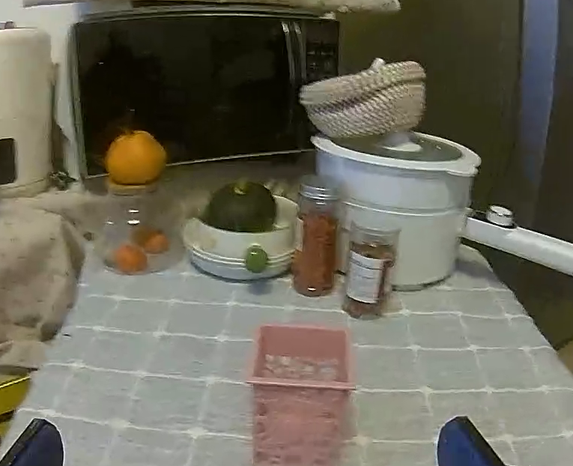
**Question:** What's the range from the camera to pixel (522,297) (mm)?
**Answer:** 785 millimeters.

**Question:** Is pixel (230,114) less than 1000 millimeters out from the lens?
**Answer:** Yes.

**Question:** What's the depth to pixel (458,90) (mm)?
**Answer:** 781 millimeters.

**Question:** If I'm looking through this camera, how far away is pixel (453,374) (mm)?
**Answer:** 455 millimeters.

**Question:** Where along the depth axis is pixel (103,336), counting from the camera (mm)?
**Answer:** 492 millimeters.

